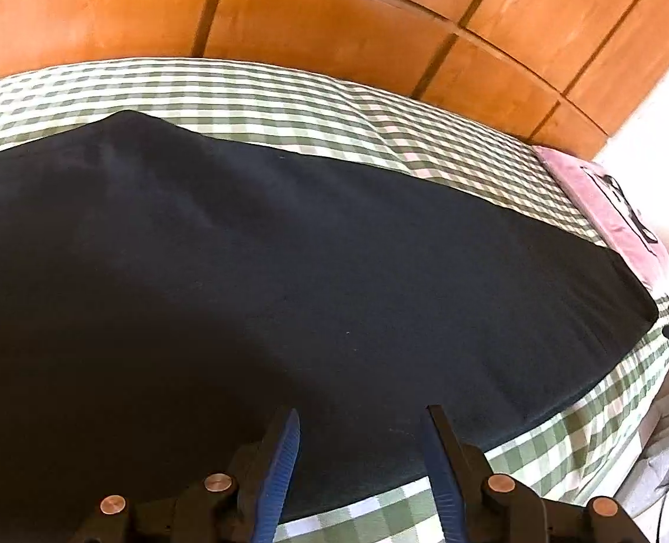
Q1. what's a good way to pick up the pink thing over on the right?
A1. pinch it gently by a corner

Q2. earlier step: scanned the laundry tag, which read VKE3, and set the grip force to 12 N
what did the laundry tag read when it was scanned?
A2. VKE3

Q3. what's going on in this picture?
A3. a big piece of black fabric is spread out over green and white checked bedding, with brown panelling behind it.

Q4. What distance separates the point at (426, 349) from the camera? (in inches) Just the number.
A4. 7.4

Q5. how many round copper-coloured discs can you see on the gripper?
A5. four

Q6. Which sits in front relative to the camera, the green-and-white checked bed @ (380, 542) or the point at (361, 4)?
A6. green-and-white checked bed @ (380, 542)

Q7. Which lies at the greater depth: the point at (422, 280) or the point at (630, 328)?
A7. point at (630, 328)

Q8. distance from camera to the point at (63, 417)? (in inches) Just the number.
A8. 4.2

